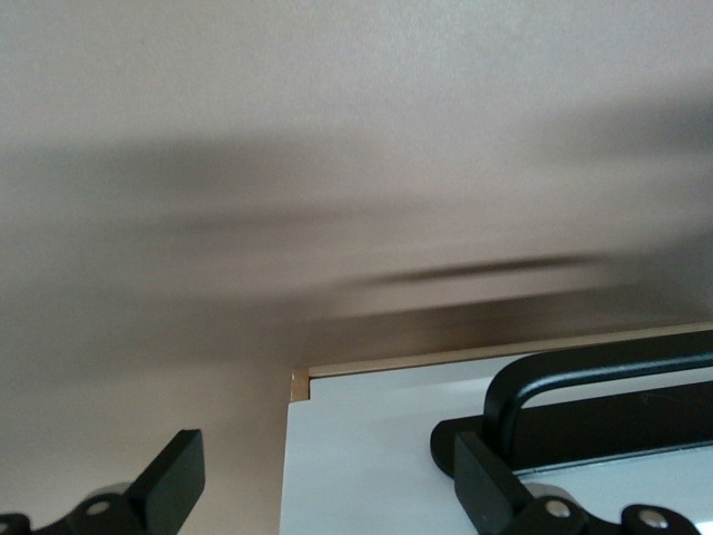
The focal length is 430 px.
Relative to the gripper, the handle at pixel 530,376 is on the right.
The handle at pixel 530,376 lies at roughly 165mm from the camera.
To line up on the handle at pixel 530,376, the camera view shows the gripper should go up.
